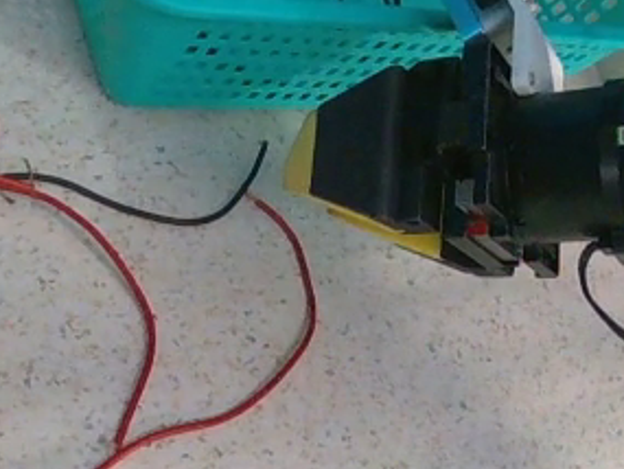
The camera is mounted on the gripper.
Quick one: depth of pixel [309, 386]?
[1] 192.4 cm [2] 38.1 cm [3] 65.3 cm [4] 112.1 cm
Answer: [2]
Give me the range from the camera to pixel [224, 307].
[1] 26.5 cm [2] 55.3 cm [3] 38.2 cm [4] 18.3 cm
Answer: [3]
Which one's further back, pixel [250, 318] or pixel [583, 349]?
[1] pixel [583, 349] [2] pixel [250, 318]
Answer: [1]
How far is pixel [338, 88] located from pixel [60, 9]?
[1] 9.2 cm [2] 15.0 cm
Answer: [2]
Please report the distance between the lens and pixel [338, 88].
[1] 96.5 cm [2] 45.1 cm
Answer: [2]
